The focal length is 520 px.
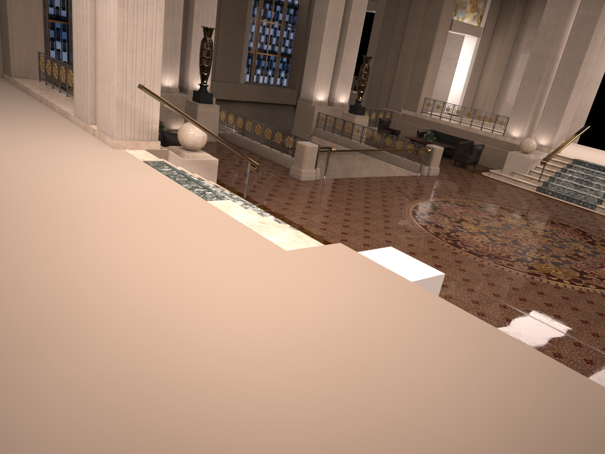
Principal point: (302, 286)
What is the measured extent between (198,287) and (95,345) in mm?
1110

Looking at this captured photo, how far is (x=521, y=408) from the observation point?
134 inches

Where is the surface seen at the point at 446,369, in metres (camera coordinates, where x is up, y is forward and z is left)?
(-0.59, 3.68, -1.02)

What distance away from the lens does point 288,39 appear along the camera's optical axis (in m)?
24.7

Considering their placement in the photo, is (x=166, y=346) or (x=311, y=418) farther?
(x=166, y=346)

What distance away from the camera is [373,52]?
21725mm

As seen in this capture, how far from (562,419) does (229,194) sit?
19.4 ft

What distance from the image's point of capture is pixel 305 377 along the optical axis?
331 cm

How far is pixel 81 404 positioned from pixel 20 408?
0.94 feet

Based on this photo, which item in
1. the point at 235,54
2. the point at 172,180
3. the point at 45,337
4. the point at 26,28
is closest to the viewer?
the point at 45,337

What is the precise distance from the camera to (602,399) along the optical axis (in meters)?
3.66

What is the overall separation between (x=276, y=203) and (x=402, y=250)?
2.71 metres

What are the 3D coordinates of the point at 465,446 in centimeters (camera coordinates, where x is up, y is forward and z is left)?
(-91, 296, -93)

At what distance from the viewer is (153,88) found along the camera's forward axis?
7773mm

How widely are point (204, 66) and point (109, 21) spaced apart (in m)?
6.55

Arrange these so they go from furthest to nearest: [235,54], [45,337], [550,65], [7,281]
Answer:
[235,54]
[550,65]
[7,281]
[45,337]

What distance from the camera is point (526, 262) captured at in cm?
932

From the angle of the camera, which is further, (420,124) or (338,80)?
(420,124)

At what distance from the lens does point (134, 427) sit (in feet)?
8.72

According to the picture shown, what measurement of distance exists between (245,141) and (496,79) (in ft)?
47.4

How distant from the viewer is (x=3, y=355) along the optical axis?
3.00 meters

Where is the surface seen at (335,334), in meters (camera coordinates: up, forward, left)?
(-0.35, 3.87, -0.24)

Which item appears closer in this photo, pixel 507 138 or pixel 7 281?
pixel 7 281
